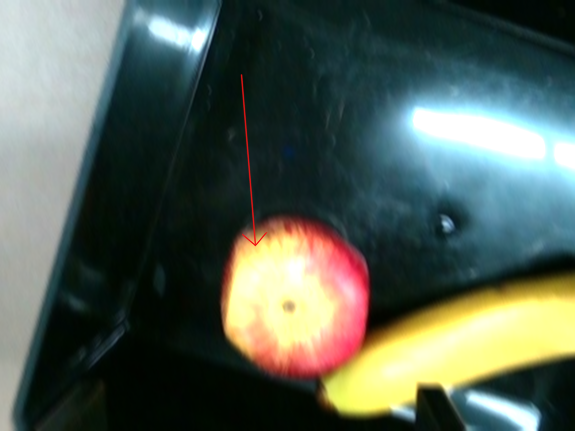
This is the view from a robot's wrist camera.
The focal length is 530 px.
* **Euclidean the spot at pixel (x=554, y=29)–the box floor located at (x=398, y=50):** 7.5 centimetres
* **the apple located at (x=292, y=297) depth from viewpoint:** 21.7 centimetres
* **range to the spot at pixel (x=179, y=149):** 27.7 centimetres
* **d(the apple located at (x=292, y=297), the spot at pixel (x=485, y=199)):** 12.7 centimetres
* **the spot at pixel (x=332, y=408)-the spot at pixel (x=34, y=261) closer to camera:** the spot at pixel (x=332, y=408)
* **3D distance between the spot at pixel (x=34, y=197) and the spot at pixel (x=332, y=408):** 19.0 centimetres
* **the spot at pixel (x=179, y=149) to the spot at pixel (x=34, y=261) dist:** 10.2 centimetres
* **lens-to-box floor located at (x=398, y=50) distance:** 26.9 centimetres
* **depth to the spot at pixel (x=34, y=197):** 28.2 centimetres
